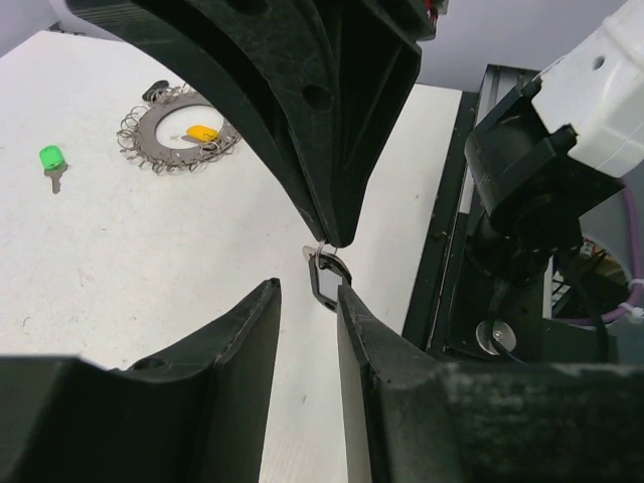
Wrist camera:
Where is the small silver key at (54, 173) left-right relative to the gripper fingers, and how far?
The left/right gap between the gripper fingers and the small silver key at (54, 173) measures 0.307 meters to the left.

how far ahead along the gripper direction is the small silver key at (54, 173)
Along the gripper's pointing direction, the small silver key at (54, 173) lies ahead of the fingertips by 0.267 meters.

